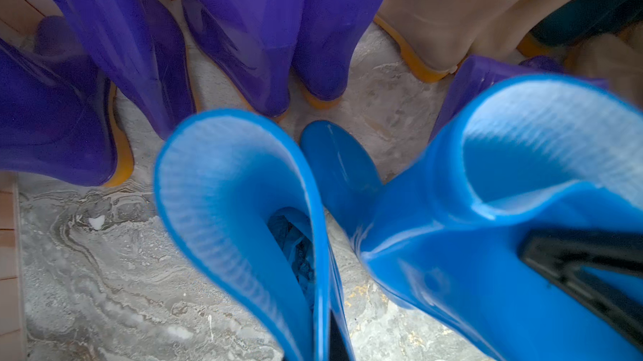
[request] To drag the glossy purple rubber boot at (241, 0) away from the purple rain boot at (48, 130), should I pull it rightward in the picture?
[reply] yes
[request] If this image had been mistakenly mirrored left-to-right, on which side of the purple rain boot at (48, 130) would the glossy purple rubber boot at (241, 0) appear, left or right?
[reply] left
